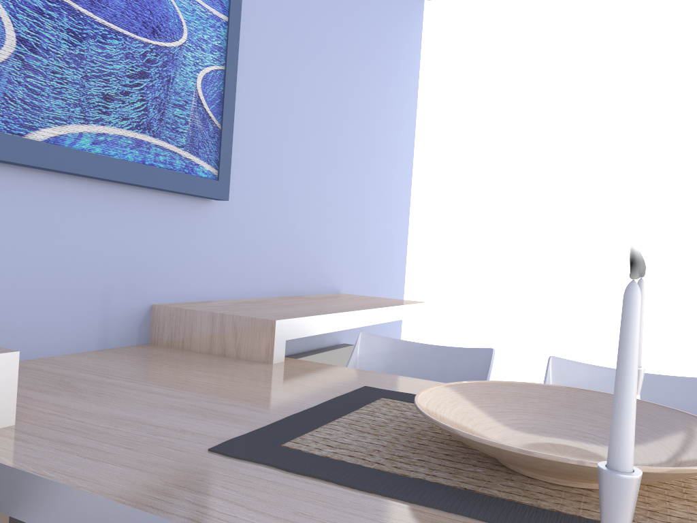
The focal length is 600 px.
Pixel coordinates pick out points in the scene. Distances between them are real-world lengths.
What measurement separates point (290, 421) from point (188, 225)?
1075 mm

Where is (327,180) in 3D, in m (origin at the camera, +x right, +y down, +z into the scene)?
(-0.10, -0.38, 2.84)

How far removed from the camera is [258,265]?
239 centimetres

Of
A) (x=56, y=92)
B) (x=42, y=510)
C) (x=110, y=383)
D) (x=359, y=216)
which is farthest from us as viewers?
(x=359, y=216)

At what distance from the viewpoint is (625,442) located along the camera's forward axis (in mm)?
592

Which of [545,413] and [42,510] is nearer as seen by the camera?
[42,510]

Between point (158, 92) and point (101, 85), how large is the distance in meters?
0.21

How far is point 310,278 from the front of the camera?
9.06 feet

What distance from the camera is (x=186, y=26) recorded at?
184 cm

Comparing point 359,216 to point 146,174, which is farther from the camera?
point 359,216

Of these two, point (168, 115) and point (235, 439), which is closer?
point (235, 439)

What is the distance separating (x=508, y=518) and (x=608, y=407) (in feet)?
1.60

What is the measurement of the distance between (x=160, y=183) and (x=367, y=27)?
1.78 meters

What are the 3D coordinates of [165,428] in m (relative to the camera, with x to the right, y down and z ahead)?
(-0.31, 0.29, 1.03)

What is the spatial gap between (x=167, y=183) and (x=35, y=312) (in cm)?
52

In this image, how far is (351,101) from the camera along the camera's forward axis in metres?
3.01

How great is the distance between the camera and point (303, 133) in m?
2.62

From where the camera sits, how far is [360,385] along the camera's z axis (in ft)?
4.85

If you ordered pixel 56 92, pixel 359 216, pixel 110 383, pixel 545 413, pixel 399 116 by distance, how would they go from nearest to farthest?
1. pixel 545 413
2. pixel 110 383
3. pixel 56 92
4. pixel 359 216
5. pixel 399 116

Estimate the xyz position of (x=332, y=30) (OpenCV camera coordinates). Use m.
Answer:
(-0.07, -1.06, 2.79)

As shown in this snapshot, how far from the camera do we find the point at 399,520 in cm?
73

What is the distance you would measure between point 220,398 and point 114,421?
25 cm

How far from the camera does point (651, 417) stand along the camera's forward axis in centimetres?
108
